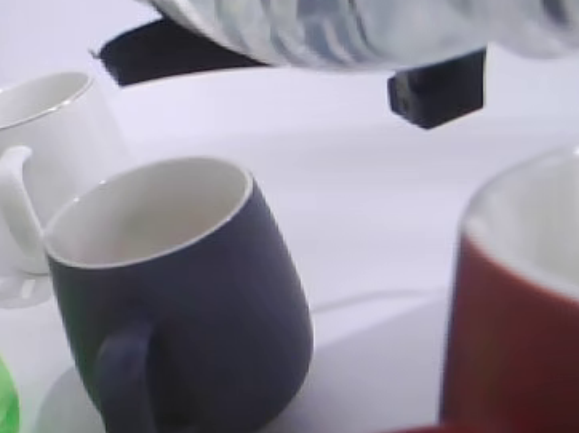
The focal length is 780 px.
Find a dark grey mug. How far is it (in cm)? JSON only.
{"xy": [191, 310], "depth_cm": 25.0}
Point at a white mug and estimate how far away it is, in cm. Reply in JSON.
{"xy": [31, 165], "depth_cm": 40.4}
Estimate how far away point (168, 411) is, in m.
0.255
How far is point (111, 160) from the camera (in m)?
0.436
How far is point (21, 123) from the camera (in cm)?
39.9
